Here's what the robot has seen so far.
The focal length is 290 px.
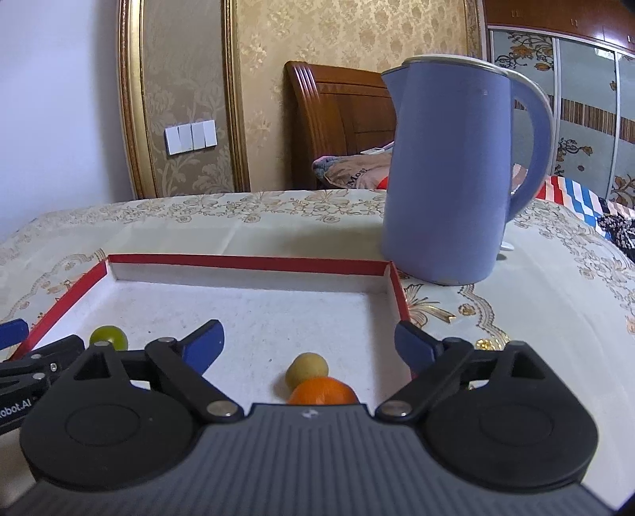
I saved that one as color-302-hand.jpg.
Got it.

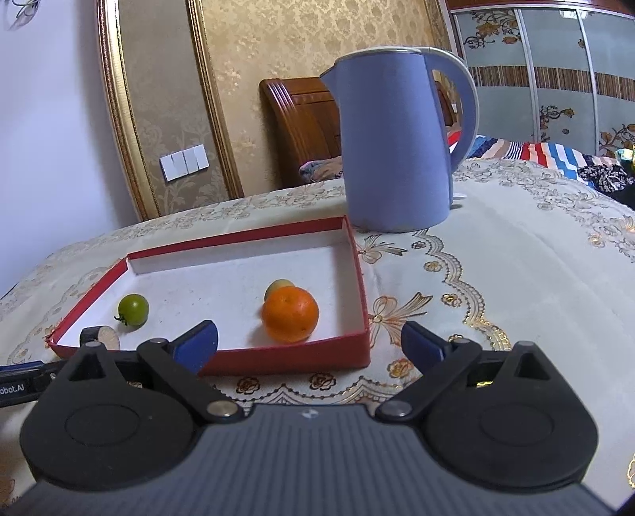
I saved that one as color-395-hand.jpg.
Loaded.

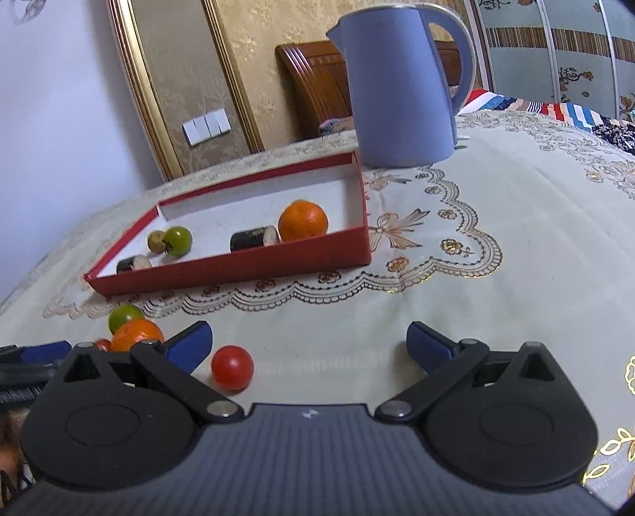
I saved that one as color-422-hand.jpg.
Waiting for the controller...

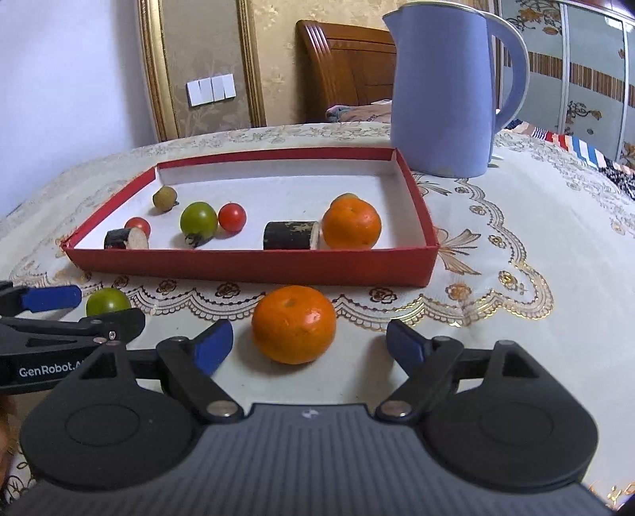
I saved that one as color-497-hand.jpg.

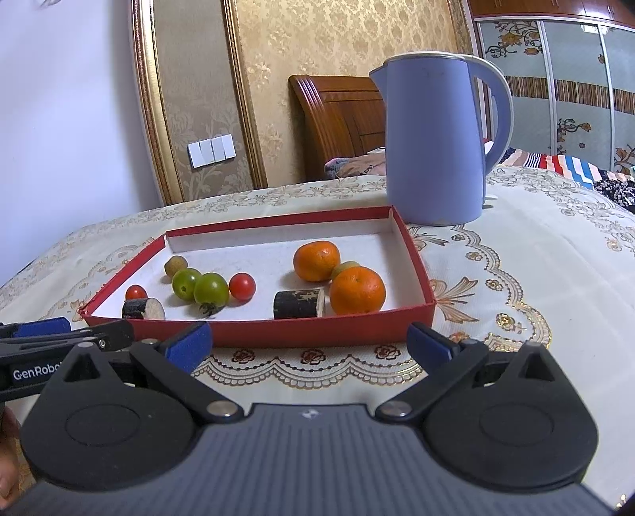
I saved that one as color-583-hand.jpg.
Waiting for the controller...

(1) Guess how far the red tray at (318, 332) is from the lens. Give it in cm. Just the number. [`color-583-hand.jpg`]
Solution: 19.7
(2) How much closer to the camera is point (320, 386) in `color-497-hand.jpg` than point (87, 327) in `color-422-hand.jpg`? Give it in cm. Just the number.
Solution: 11.4
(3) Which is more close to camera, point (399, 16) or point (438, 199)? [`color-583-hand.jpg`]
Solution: point (438, 199)
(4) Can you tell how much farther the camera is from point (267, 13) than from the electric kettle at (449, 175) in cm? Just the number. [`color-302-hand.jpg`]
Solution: 62.3
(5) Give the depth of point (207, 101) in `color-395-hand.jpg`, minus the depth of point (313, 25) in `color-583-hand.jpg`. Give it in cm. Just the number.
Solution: -17.3
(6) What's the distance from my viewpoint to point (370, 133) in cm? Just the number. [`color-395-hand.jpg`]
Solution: 33.2
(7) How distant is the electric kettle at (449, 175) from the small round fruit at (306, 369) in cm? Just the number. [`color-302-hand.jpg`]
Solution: 21.4
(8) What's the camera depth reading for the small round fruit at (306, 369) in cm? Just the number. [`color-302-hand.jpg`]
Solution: 17.6
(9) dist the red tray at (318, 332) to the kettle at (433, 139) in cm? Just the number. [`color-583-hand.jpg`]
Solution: 28.3
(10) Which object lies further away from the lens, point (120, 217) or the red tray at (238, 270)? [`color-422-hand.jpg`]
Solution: point (120, 217)
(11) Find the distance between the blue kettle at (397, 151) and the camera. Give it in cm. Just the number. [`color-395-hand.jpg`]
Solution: 32.7
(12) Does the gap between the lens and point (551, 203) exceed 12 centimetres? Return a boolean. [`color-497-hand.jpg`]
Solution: True
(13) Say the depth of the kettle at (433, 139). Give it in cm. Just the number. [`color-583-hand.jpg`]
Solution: 33.3
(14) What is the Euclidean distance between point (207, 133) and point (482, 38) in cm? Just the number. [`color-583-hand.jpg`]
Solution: 344.0
